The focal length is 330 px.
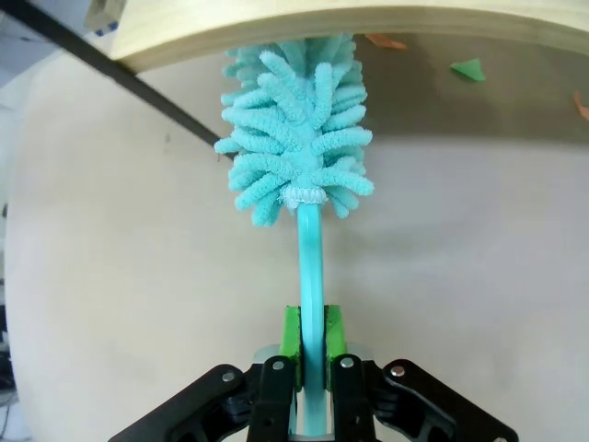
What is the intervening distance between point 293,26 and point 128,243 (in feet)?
0.875

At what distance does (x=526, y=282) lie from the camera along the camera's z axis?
208mm

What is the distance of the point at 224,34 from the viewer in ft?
0.339

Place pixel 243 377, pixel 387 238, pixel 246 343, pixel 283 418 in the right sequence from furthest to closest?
pixel 246 343
pixel 387 238
pixel 243 377
pixel 283 418

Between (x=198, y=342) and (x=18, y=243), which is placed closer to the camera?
(x=198, y=342)

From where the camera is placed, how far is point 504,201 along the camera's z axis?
0.712 ft

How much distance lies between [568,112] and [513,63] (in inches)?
2.58

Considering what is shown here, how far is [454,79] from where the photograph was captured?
0.764ft

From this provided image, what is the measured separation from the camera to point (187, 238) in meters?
0.279

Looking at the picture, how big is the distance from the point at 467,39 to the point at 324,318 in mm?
269

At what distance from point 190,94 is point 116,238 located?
0.160 m

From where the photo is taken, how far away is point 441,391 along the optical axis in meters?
0.086

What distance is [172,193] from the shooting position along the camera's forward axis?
286mm

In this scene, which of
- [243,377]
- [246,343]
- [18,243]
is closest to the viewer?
[243,377]

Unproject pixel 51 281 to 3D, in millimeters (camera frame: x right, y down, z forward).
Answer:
(-293, 63, 326)

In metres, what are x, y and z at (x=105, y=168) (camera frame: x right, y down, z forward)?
(-0.200, -0.065, 0.312)

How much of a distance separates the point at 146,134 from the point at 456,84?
0.289 metres

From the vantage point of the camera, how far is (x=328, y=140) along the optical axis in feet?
0.386

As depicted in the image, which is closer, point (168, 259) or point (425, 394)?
point (425, 394)

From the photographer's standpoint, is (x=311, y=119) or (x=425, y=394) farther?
(x=311, y=119)

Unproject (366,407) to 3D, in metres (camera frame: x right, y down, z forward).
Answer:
(0.021, 0.050, 0.083)

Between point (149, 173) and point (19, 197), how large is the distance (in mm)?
261

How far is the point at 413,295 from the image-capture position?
23.0cm
